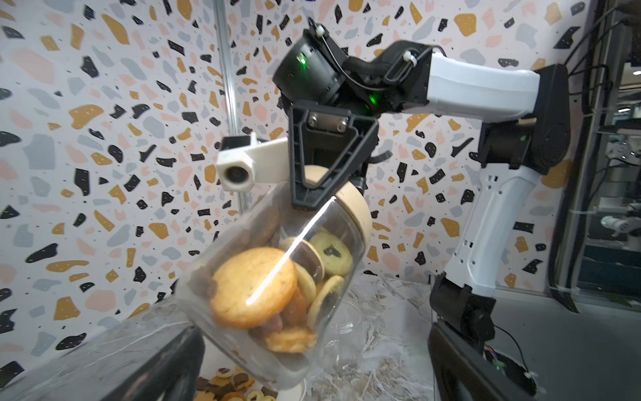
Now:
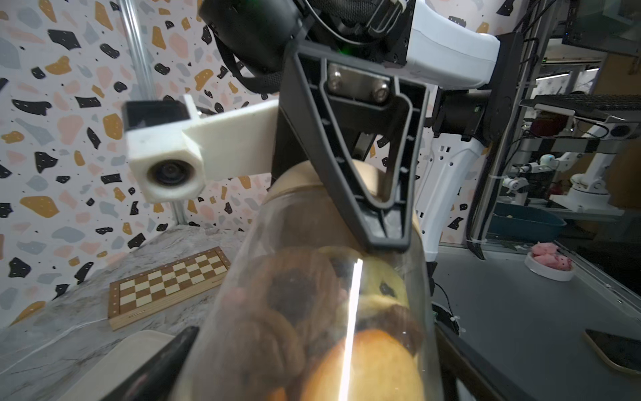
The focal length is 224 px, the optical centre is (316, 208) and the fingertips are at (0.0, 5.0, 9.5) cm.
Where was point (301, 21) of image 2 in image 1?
[336, 79]
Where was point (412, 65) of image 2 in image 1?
[436, 103]
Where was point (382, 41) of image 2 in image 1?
[398, 87]
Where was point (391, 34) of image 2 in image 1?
[406, 81]
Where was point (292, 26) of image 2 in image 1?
[329, 82]
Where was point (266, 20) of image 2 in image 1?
[309, 81]
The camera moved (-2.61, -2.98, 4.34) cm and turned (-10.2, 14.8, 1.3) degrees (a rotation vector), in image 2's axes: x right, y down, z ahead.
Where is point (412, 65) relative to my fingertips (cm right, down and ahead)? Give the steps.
In image 1: (436, 103)
Lens distortion: small
With the camera's turn undone = (436, 103) rotated by (10.2, -14.8, -1.3) degrees = (375, 61)
Disparity in x = 375 - 412 = -37 px
Pixels from centre = 375 - 316 = 59 px
Depth = (focal length * move right - pixels from centre * move ahead) / disparity = (224 * (-2.61) - 59 * 4.34) / (-37) = (-584.64 - 256.06) / (-37) = -840.7 / (-37) = 22.7 cm
Right of the camera: about 9.7 cm
Down from the camera: about -13.5 cm
From the fingertips = (right, down, depth) - fingertips = (9.7, -13.5, 22.7) - (0.0, 5.0, 9.5) = (9.7, -18.5, 13.2) cm
Between the fingers? no
